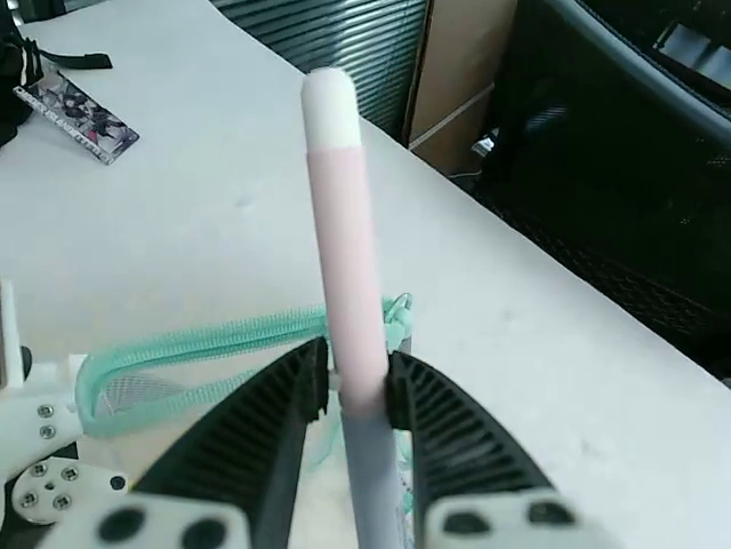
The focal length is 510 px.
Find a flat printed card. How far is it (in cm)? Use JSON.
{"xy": [81, 113], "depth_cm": 52.5}
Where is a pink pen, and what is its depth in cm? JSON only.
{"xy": [338, 229], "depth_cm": 12.1}
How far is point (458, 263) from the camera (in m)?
0.52
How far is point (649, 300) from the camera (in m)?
0.65
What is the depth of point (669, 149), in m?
0.49
